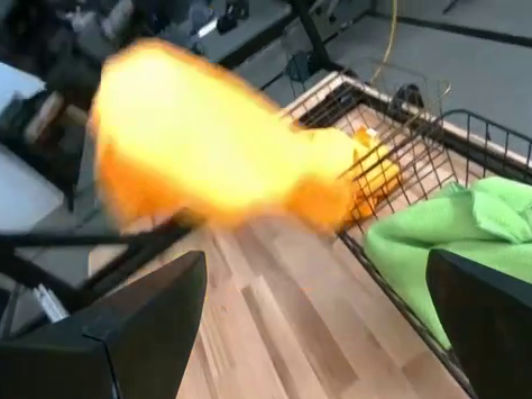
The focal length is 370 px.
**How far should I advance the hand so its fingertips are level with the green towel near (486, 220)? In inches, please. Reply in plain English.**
The gripper's remaining advance to be level with the green towel near (486, 220) is 8.0 inches.

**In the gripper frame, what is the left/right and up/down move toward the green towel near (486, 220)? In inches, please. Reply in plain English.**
The in-plane displacement from the gripper axis to the green towel near (486, 220) amounts to 6.6 inches right and 2.8 inches down.

